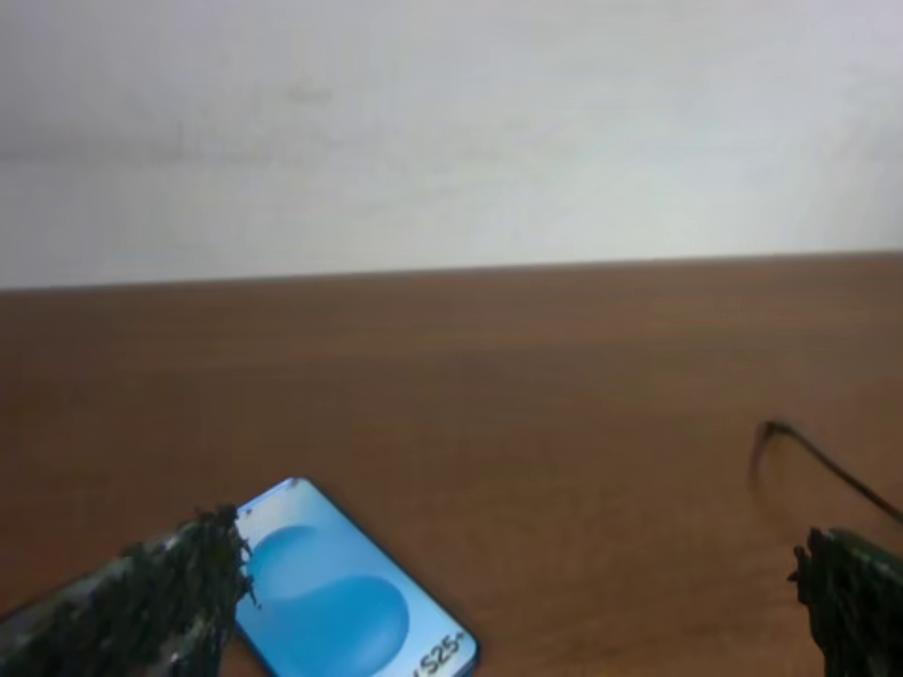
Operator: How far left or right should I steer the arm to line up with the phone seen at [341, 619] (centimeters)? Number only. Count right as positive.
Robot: -9.3
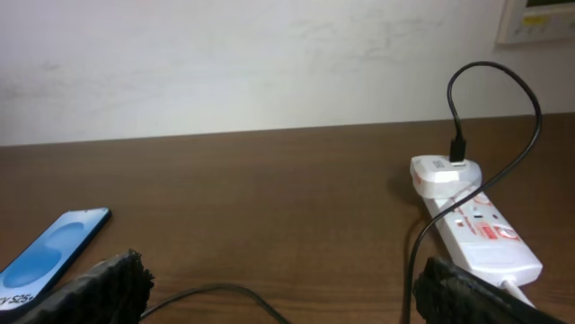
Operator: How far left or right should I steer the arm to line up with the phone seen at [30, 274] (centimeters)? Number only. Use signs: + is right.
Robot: -28.5
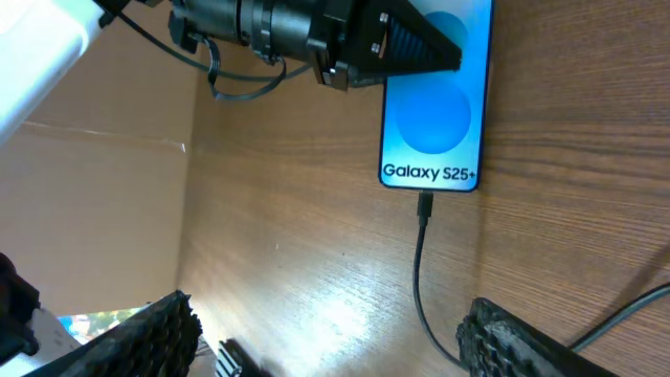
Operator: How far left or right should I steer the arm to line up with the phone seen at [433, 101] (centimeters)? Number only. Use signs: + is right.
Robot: 7.7
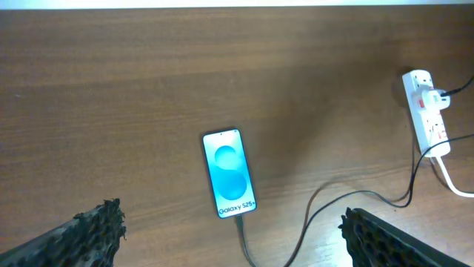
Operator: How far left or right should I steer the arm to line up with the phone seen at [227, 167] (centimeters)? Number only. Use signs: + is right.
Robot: -1.9
